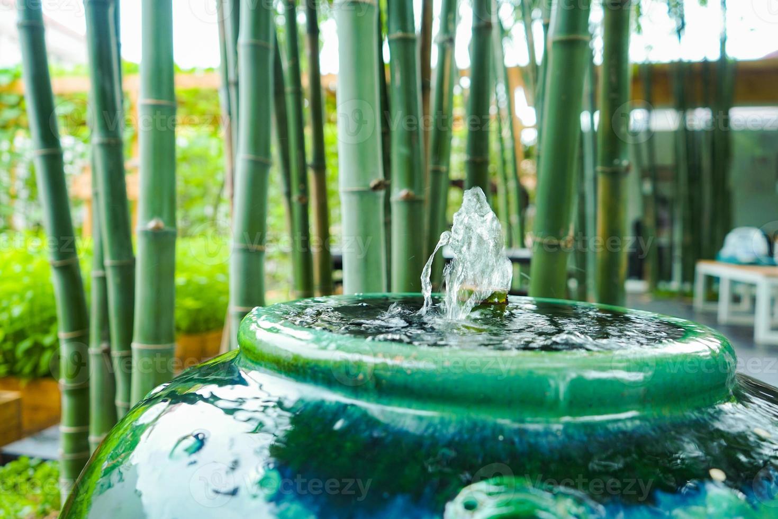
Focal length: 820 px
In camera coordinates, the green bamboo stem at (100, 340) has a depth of 1.402 m.
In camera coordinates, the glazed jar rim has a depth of 0.623 m.
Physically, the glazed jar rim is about 0.380 m in length.
